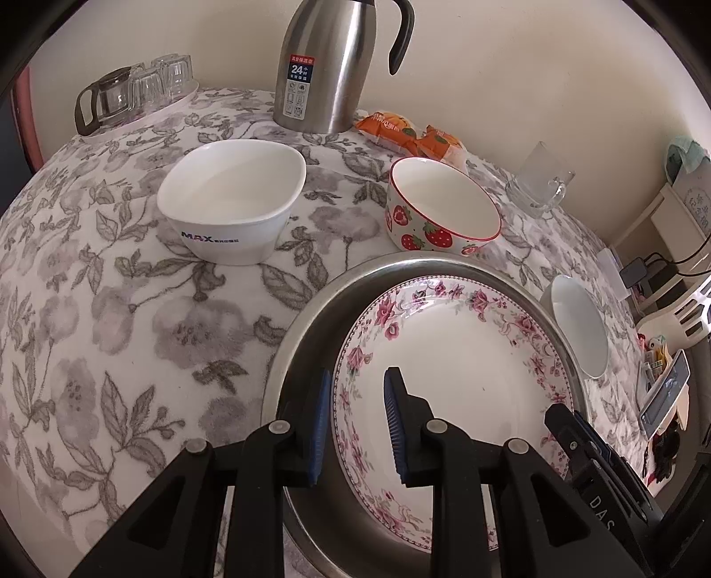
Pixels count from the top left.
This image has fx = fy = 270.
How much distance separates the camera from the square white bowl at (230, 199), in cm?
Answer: 23.1 cm
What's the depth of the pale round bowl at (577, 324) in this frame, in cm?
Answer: 23.5 cm
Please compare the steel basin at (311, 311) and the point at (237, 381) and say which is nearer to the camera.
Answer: the steel basin at (311, 311)
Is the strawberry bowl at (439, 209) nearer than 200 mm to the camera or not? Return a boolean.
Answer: false
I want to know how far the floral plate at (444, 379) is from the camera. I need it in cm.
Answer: 17.0 cm
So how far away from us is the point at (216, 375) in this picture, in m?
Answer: 0.163 m
